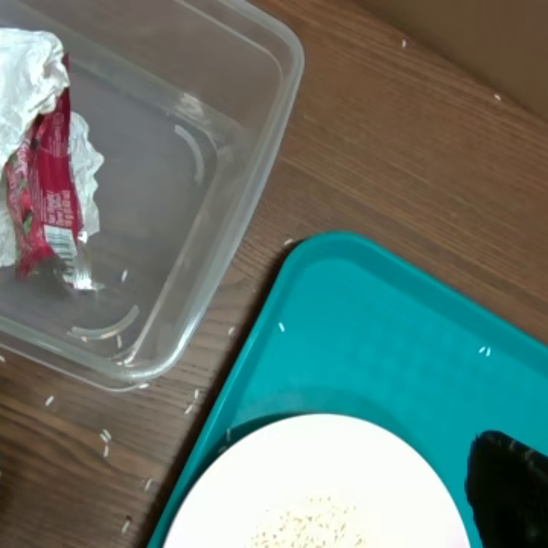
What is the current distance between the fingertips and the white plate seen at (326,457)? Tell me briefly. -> Estimated at 21.4cm.
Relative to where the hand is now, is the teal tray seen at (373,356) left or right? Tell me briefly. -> Right!
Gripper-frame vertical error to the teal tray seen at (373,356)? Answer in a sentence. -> It's 12.0cm down in the gripper's frame.
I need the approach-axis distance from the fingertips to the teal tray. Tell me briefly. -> Approximately 19.9cm.
